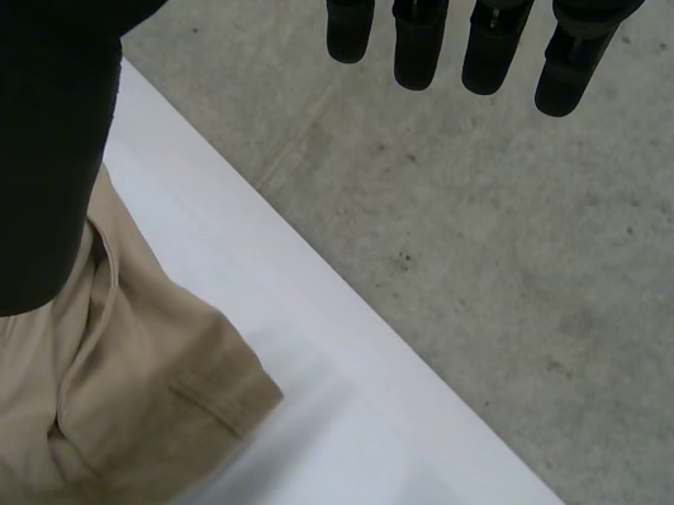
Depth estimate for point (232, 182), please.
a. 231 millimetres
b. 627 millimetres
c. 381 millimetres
b.
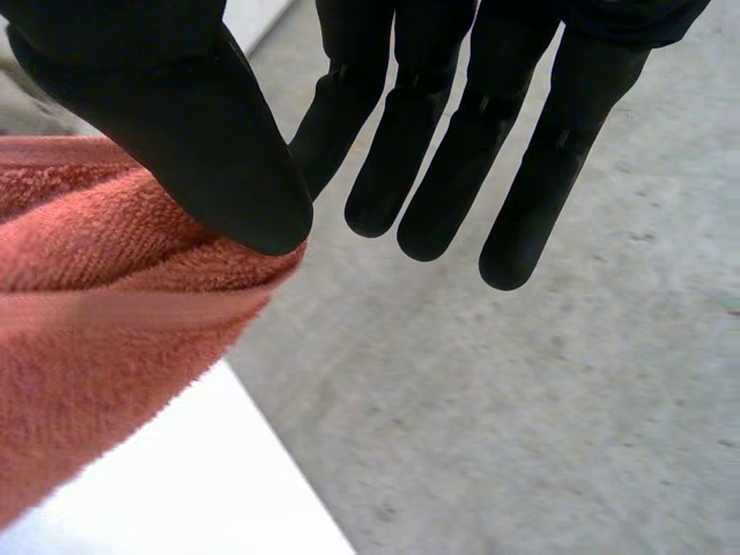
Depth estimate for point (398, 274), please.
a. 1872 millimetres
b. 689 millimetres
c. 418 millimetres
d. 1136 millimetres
b.
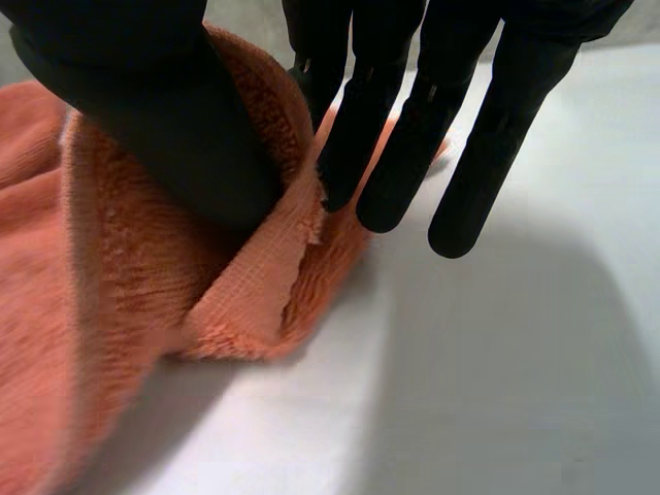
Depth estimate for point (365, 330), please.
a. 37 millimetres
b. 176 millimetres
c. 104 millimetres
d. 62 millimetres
b.
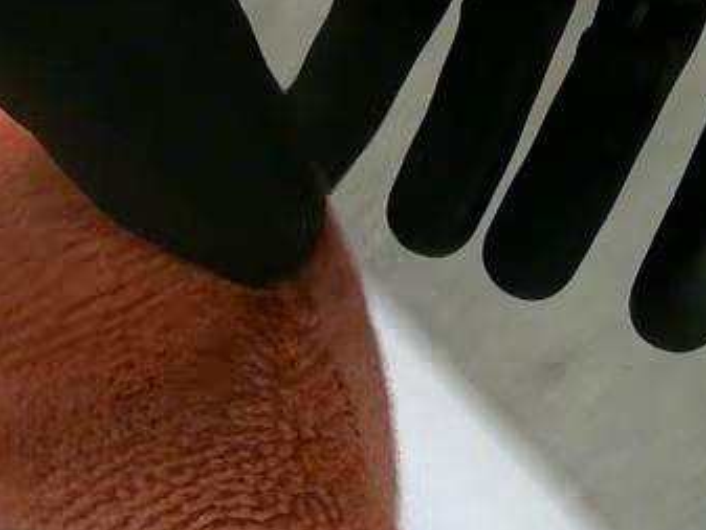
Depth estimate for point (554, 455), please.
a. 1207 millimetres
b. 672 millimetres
b.
